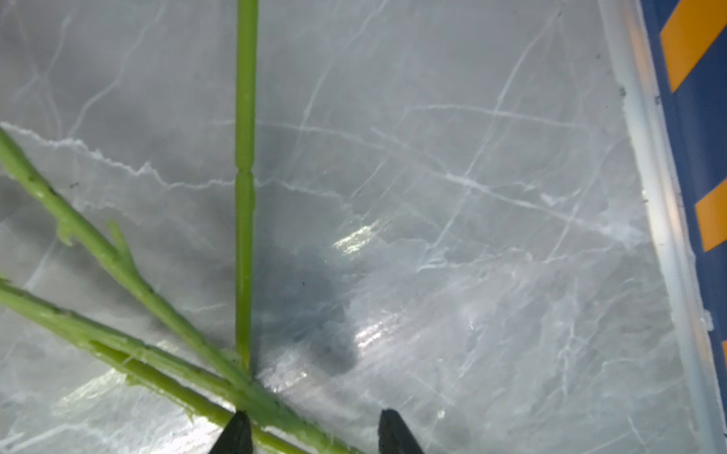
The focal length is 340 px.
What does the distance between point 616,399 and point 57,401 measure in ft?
0.661

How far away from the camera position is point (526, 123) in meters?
0.116

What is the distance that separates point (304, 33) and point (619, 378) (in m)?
0.165

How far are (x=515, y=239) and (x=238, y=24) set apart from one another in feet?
0.348

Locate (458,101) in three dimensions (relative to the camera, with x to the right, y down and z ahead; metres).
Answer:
(0.028, -0.036, 0.108)

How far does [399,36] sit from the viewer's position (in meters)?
0.100

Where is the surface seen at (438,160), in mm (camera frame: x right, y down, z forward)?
(22, -19, 110)

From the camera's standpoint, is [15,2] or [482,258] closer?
[15,2]

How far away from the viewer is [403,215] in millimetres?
110

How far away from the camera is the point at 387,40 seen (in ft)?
0.325

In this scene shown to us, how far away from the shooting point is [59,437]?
93 mm

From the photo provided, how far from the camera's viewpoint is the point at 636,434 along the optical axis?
15.5 centimetres

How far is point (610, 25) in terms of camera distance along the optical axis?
0.117 meters

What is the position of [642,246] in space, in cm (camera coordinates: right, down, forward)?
(9.8, 0.7, 13.7)

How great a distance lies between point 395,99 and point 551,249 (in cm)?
7.4

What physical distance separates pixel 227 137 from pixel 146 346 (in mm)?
65

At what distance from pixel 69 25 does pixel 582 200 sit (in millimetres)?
160

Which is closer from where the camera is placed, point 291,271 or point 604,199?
point 291,271

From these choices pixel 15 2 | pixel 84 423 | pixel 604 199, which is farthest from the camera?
pixel 604 199

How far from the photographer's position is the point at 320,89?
0.096 m

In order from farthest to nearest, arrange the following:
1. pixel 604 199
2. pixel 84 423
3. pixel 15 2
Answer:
pixel 604 199, pixel 84 423, pixel 15 2

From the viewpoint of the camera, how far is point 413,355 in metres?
0.120

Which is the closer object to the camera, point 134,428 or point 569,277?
point 134,428
